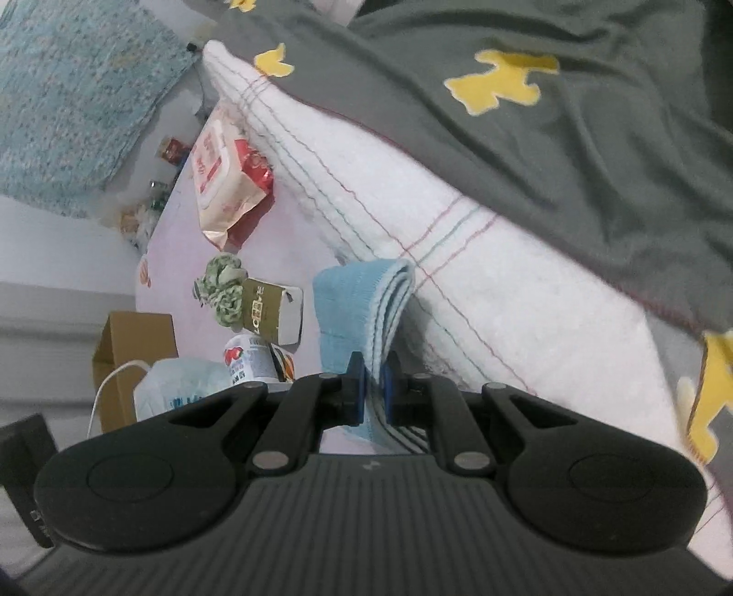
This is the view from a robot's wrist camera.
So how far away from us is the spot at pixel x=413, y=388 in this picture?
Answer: 9.8 centimetres
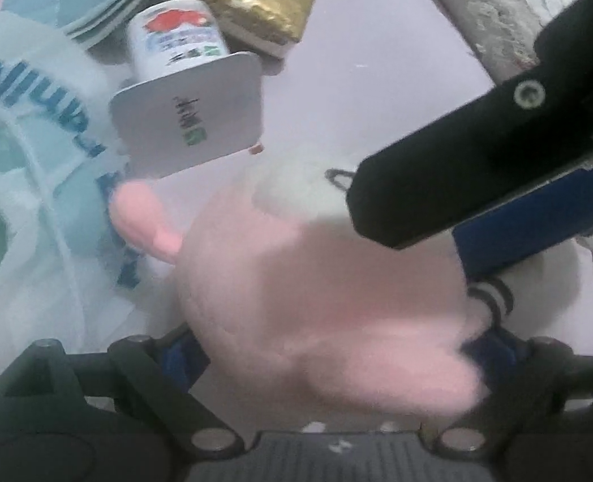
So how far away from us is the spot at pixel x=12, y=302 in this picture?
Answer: 11.8 centimetres
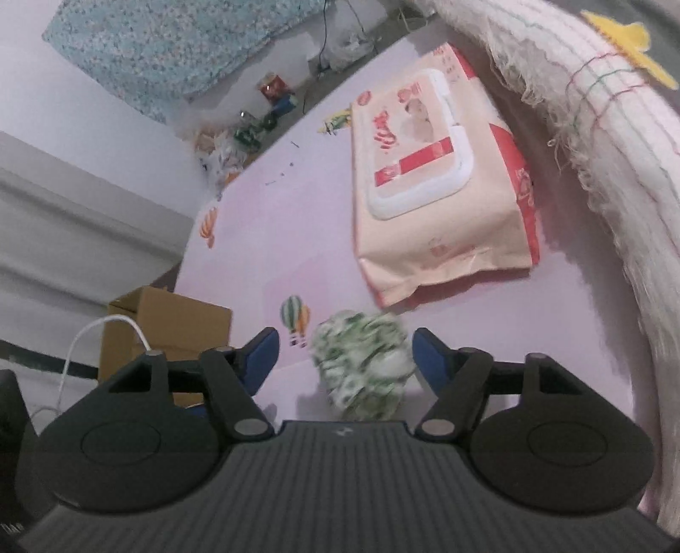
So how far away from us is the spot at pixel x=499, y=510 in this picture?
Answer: 3.5 centimetres
